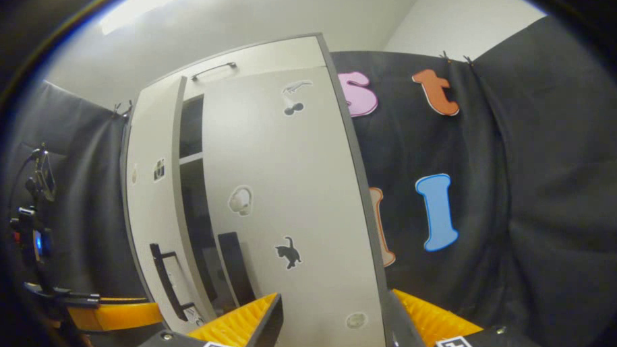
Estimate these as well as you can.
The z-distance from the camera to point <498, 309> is 20.8 in.
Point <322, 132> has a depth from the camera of 15.4 in.
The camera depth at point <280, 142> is 15.4 in.
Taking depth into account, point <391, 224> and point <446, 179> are 11.6 in apart.
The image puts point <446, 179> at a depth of 27.8 in.
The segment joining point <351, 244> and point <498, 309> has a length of 40.7 in.
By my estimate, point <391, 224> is 28.1 in from the camera.
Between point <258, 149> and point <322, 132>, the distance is 4.8 in.
